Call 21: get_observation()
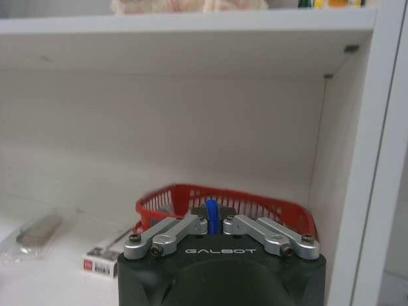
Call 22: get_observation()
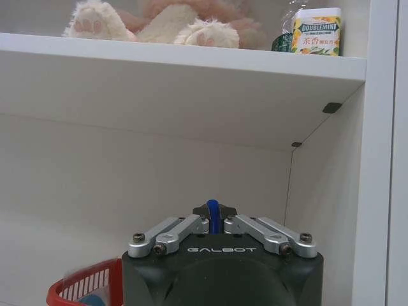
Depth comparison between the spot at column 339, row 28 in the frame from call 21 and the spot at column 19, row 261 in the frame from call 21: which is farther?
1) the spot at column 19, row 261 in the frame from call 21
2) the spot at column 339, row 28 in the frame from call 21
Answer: 1) the spot at column 19, row 261 in the frame from call 21
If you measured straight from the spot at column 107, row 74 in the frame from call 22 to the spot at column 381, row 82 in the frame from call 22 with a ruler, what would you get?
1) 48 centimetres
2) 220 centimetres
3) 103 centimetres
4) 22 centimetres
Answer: 4) 22 centimetres
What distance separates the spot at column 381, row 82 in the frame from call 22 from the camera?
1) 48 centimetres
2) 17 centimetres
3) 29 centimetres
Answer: 2) 17 centimetres
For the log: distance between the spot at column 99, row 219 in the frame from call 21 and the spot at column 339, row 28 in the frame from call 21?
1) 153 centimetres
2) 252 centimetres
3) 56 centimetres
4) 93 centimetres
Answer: 3) 56 centimetres
